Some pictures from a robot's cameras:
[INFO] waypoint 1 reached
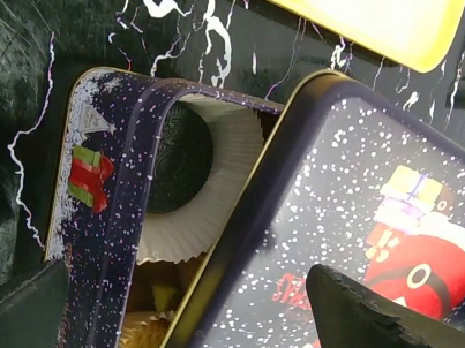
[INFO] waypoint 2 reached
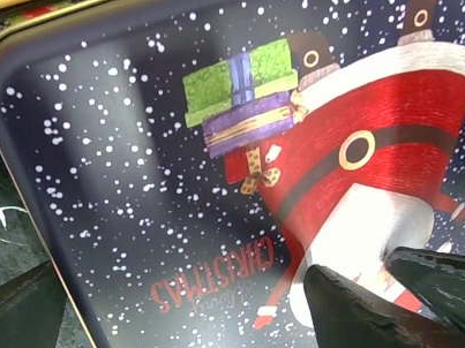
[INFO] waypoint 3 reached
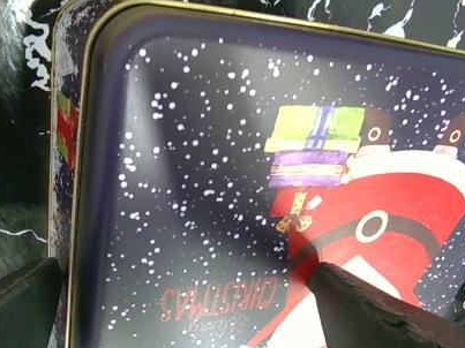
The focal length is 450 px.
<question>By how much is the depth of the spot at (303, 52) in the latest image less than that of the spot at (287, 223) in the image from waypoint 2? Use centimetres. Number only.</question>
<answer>2.5</answer>
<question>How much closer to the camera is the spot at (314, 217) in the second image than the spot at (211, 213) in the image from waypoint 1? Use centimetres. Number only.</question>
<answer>4.8</answer>
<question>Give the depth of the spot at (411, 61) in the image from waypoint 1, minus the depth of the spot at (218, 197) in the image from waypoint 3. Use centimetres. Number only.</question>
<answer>20.2</answer>
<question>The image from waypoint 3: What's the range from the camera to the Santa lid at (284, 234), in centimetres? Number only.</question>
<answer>13.6</answer>
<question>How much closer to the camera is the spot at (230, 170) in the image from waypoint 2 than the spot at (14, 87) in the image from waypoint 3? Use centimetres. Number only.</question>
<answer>2.0</answer>
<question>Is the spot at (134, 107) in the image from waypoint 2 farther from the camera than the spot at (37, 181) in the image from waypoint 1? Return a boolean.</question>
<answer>False</answer>
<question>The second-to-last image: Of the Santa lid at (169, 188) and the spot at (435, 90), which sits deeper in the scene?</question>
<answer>spot at (435, 90)</answer>
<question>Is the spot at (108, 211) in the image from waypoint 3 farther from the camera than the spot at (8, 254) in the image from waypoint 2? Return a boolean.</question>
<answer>False</answer>
